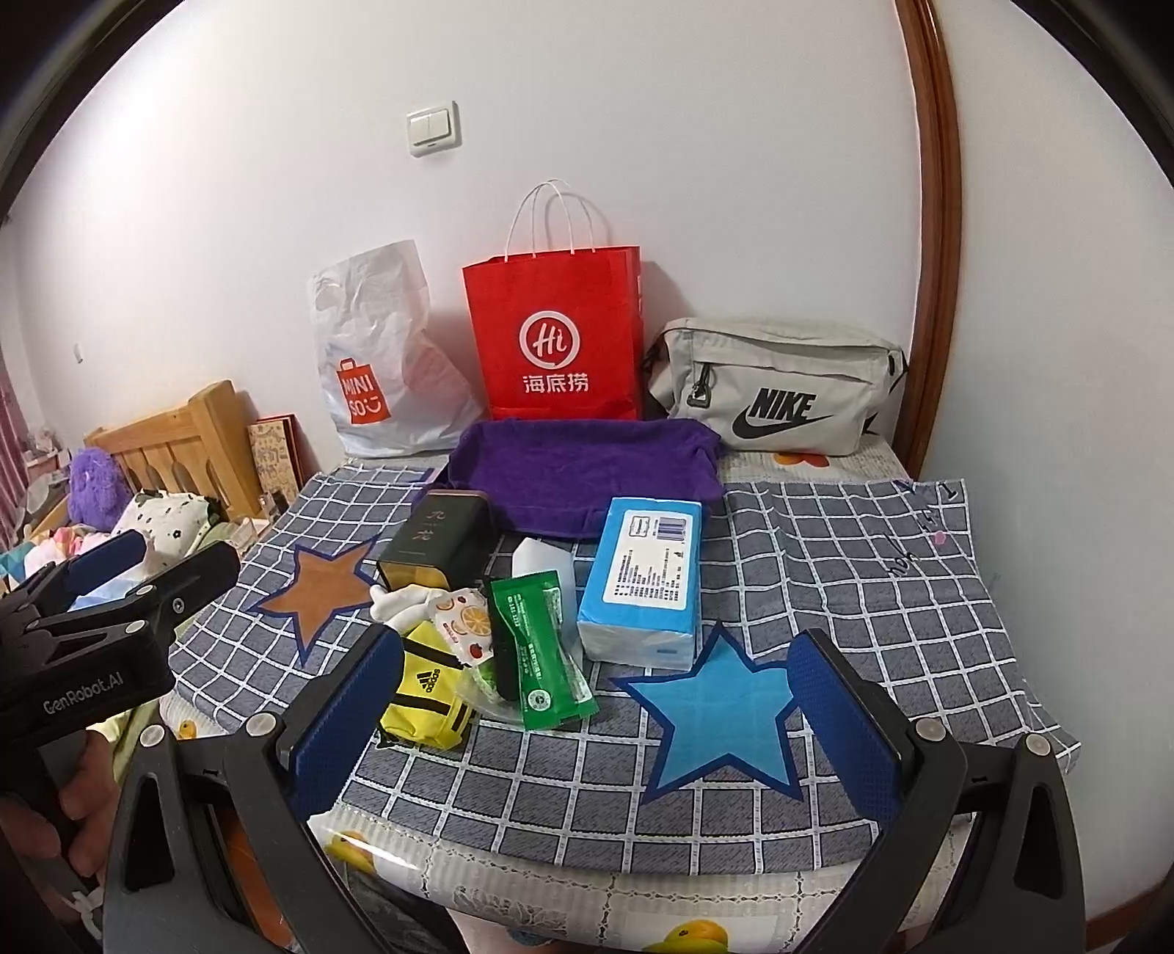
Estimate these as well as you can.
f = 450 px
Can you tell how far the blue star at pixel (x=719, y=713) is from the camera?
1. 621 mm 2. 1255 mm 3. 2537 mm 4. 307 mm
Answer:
4.
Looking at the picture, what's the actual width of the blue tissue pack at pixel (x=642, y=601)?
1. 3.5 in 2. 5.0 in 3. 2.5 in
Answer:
1.
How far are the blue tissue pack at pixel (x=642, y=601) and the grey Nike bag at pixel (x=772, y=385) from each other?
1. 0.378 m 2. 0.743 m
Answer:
1.
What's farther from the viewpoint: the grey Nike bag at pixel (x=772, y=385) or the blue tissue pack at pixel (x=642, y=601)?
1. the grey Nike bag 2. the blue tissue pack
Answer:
1.
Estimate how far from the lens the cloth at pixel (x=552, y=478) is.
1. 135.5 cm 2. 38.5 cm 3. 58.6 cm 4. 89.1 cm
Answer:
3.
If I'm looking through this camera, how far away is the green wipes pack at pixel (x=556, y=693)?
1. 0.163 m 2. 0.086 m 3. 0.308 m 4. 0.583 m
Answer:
3.
